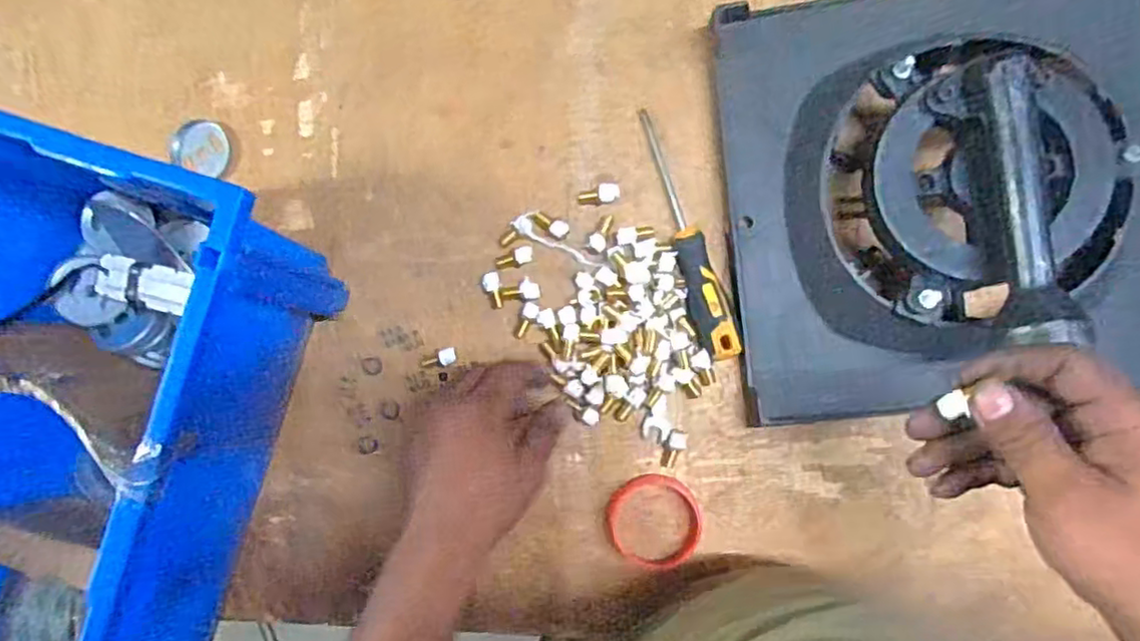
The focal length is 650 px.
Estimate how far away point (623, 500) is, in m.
0.493
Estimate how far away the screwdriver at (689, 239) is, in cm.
47.8
